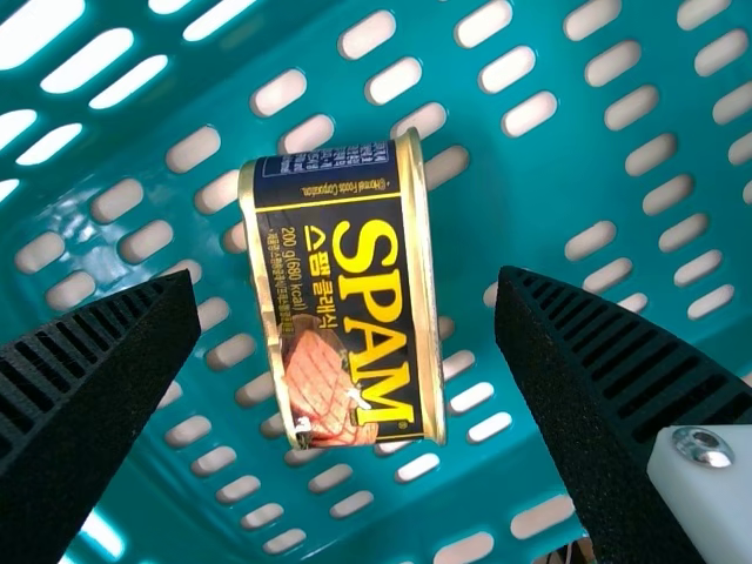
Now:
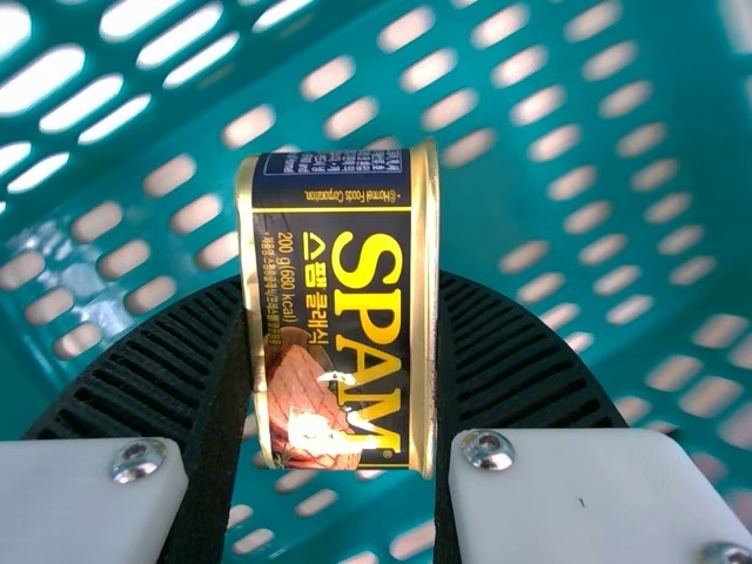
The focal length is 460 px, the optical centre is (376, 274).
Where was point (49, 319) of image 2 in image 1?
[72, 304]
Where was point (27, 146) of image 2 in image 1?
[32, 114]
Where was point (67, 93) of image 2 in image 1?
[69, 47]
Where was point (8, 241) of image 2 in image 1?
[26, 221]
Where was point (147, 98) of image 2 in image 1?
[163, 59]
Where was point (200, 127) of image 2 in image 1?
[226, 94]
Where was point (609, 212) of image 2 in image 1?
[692, 189]
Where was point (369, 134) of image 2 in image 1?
[415, 100]
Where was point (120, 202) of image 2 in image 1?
[141, 179]
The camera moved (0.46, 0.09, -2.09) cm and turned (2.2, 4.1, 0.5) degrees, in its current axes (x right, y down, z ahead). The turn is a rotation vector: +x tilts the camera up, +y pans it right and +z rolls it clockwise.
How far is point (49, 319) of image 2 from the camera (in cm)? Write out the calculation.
Match in image 1: (72, 304)
Lens distortion: small
Corrected for the turn = (72, 304) rotated by (-2.2, -4.1, -0.5) degrees = (21, 327)
Shift in x = 21 - 49 = -28 px
Pixels from centre = 21 - 376 = -355 px
Depth = (focal length * move right - pixels from centre * move ahead) / shift = (460 * 0.46 - (-355) * (-2.09)) / (-28) = (211.6 - 741.95) / (-28) = -530.35 / (-28) = 18.9 cm
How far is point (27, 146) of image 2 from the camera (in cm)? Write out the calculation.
Match in image 1: (32, 114)
Lens distortion: small
Corrected for the turn = (32, 114) rotated by (-2.2, -4.1, -0.5) degrees = (-19, 128)
Shift in x = -19 - 27 = -46 px
Pixels from centre = -19 - 376 = -395 px
Depth = (focal length * move right - pixels from centre * move ahead) / shift = (460 * 0.46 - (-395) * (-2.09)) / (-46) = (211.6 - 825.55) / (-46) = -613.95 / (-46) = 13.3 cm
